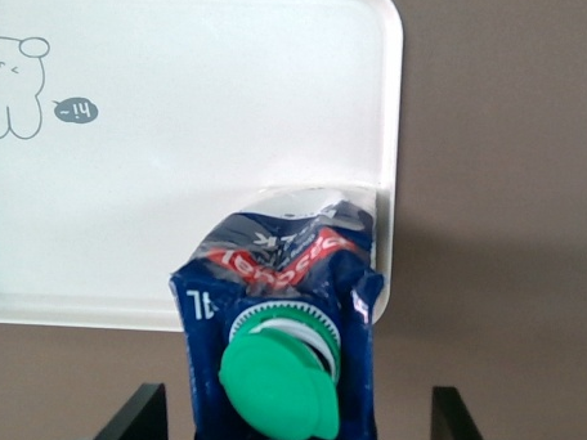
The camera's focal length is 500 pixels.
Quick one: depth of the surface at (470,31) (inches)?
11.4 in

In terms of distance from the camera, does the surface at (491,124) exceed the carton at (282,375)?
yes

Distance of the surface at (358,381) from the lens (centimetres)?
13.8 cm

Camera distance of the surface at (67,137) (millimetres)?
332 mm

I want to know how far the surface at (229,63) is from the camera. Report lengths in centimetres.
30.9 cm

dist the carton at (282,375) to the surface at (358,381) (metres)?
0.025 m

